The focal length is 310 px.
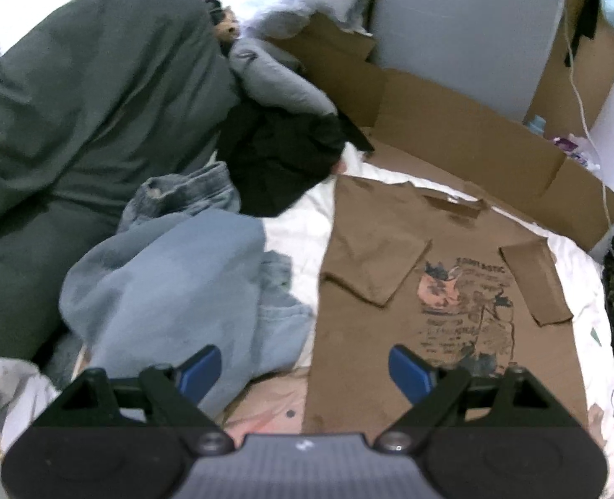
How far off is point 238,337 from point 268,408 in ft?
0.32

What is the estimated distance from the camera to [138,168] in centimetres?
42.1

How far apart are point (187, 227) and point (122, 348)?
0.17m

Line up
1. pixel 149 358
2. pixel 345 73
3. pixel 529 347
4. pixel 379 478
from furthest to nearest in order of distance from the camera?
pixel 345 73 > pixel 529 347 > pixel 149 358 > pixel 379 478

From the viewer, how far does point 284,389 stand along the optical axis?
0.34m

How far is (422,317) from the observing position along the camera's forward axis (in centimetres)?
42.0

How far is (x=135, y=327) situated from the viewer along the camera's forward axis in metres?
0.26

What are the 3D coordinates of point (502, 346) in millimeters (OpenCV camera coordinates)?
(307, 146, 398)

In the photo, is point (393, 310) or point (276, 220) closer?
point (393, 310)

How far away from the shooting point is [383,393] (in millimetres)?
344

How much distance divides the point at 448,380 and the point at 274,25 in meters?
0.85

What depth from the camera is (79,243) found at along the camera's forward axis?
348 millimetres

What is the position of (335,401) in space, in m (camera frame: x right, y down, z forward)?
(0.034, 0.176, 0.331)

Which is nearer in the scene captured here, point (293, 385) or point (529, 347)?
point (293, 385)

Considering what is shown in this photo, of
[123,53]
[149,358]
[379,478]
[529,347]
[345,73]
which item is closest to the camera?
[379,478]

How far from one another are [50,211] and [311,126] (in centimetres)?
45.8

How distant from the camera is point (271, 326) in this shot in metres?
0.38

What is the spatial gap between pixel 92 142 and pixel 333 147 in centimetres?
39.6

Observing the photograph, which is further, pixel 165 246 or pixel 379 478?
pixel 165 246

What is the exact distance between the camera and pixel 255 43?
527 mm

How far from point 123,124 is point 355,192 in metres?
0.40

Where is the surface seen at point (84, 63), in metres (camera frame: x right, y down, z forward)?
(-0.296, -0.261, 0.281)

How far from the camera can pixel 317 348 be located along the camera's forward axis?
0.38 meters
